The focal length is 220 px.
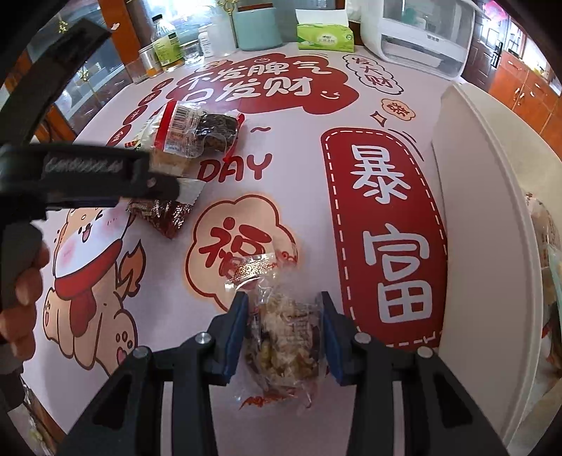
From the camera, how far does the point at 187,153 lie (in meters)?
0.163

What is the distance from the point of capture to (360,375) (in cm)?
6.3

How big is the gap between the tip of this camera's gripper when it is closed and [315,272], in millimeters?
27

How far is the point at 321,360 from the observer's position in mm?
97

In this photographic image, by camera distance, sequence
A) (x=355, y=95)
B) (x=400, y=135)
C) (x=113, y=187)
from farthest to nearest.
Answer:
(x=355, y=95), (x=400, y=135), (x=113, y=187)

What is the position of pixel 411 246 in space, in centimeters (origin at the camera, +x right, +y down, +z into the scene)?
(9.3, 0.3, 13.5)

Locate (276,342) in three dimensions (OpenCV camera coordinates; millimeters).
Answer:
(-3, 48, 95)

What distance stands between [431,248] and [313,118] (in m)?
0.175

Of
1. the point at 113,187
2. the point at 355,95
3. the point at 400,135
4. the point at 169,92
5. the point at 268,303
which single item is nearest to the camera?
the point at 113,187

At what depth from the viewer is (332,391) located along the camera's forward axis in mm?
102

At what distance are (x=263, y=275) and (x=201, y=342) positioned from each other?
0.060 metres

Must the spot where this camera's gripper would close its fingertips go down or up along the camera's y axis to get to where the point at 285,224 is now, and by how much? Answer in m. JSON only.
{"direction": "up", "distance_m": 0.048}

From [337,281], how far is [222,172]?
13.2 cm

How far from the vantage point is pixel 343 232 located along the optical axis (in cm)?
14.4

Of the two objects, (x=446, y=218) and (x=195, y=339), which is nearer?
(x=195, y=339)

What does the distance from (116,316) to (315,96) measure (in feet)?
1.051

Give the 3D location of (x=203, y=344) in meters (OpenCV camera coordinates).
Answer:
(-0.030, 0.040, 0.072)

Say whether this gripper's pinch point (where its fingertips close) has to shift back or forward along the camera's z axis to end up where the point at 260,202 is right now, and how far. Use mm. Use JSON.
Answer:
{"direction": "forward", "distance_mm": 31}

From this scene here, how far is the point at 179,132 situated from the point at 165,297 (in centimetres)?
14.6

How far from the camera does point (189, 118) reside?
0.172m

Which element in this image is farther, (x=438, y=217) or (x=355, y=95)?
(x=355, y=95)

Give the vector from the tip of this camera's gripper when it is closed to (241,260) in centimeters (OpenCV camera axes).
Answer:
(-2.8, -2.4, 1.3)

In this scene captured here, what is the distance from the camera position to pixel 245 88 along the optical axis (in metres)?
0.254

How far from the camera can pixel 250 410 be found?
0.100m

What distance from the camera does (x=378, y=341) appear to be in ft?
0.240

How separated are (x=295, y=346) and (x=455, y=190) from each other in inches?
6.25

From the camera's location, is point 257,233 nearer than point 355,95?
Yes
